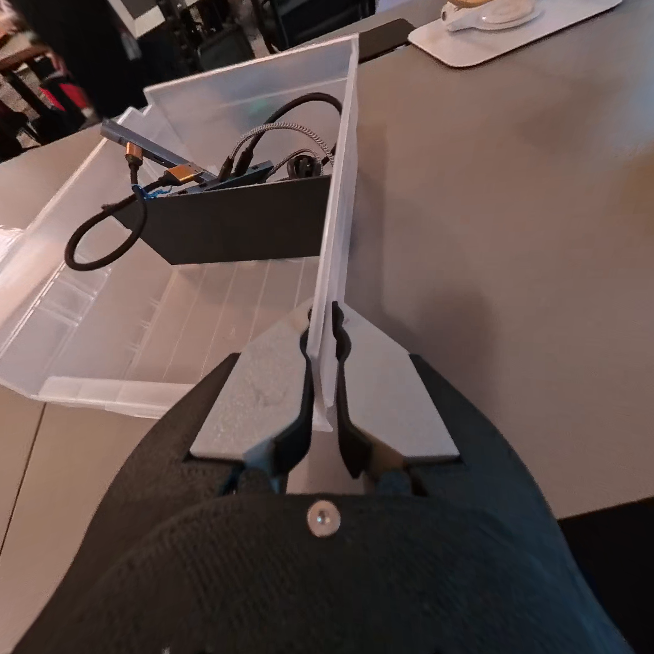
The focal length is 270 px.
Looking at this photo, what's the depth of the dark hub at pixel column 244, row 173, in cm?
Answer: Looks like 22.4 centimetres.
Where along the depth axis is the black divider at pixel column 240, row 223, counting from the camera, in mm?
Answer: Roughly 219 millimetres from the viewpoint.
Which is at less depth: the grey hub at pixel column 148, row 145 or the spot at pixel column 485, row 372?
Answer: Looks like the spot at pixel column 485, row 372.
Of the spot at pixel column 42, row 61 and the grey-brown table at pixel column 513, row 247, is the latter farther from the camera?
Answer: no
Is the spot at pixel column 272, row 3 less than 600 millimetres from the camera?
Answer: no
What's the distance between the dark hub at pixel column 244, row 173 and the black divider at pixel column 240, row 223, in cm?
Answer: Roughly 4.3 centimetres.
